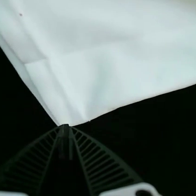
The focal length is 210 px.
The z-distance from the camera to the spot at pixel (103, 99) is 0.16m.
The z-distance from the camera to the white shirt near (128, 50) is 0.15m.
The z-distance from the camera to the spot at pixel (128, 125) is 0.17m.
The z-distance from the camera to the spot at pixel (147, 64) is 0.16m.
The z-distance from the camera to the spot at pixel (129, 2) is 0.14m.
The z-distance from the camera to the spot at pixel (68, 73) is 0.15m.
